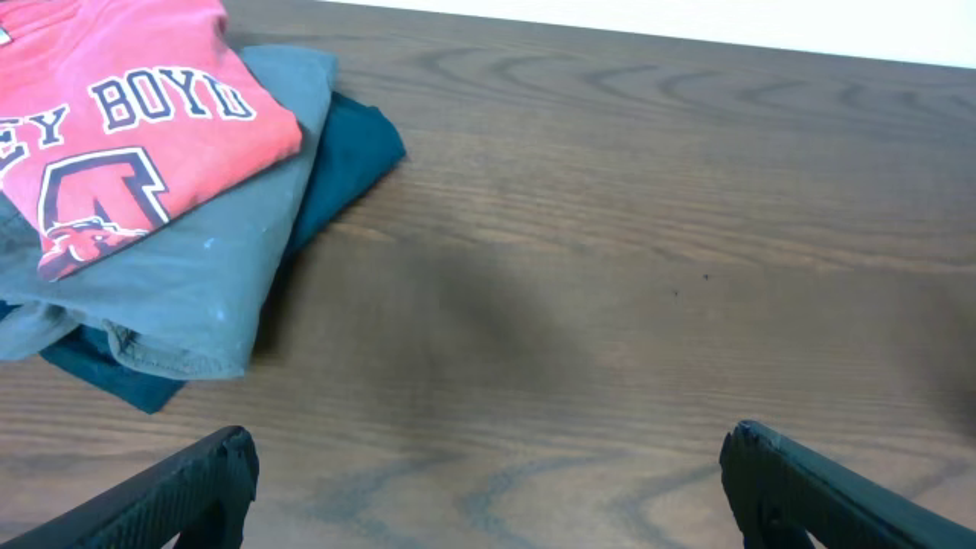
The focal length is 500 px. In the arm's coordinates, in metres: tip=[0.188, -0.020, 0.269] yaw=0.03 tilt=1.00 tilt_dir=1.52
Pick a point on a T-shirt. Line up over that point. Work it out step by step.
T-shirt: pixel (144, 124)
Where the gripper would land: (437, 534)
Gap right in the picture: about -0.198 m
Gap up in the picture: about 0.210 m
Picture right, in the arm's axes = (cos(yaw), sin(yaw)) = (cos(0.03), sin(0.03)) = (1.000, 0.030)
Picture up, in the arm's axes = (-sin(yaw), cos(yaw)) = (-0.030, 1.000)
Move = gap right * picture right + gap up * picture up = -0.198 * (1.000, 0.030) + 0.210 * (-0.030, 1.000) = (-0.204, 0.204) m
Target = tip + move = (0.188, -0.020) + (-0.204, 0.204) = (-0.016, 0.184) m
Length of the move = sqrt((-0.204)^2 + 0.204^2) = 0.288 m
Lined up already (within 0.02 m)? 0.288 >= 0.02, so no
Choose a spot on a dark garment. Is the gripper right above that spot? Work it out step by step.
Dark garment: pixel (360, 145)
Where the gripper would land: (437, 534)
Gap right in the picture: about -0.087 m
Gap up in the picture: about 0.296 m
Picture right, in the arm's axes = (cos(yaw), sin(yaw)) = (cos(0.03), sin(0.03)) = (1.000, 0.030)
Picture up, in the arm's axes = (-sin(yaw), cos(yaw)) = (-0.030, 1.000)
Move = gap right * picture right + gap up * picture up = -0.087 * (1.000, 0.030) + 0.296 * (-0.030, 1.000) = (-0.096, 0.293) m
Target = tip + move = (0.188, -0.020) + (-0.096, 0.293) = (0.092, 0.273) m
Length of the move = sqrt((-0.096)^2 + 0.293^2) = 0.308 m
Lined up (within 0.02 m)? 0.308 >= 0.02, so no
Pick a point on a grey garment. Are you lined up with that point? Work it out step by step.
Grey garment: pixel (174, 295)
Where the gripper would land: (437, 534)
Gap right in the picture: about -0.170 m
Gap up in the picture: about 0.119 m
Picture right, in the arm's axes = (cos(yaw), sin(yaw)) = (cos(0.03), sin(0.03)) = (1.000, 0.030)
Picture up, in the arm's axes = (-sin(yaw), cos(yaw)) = (-0.030, 1.000)
Move = gap right * picture right + gap up * picture up = -0.170 * (1.000, 0.030) + 0.119 * (-0.030, 1.000) = (-0.174, 0.114) m
Target = tip + move = (0.188, -0.020) + (-0.174, 0.114) = (0.014, 0.094) m
Length of the move = sqrt((-0.174)^2 + 0.114^2) = 0.208 m
Lined up (within 0.02 m)? 0.208 >= 0.02, so no
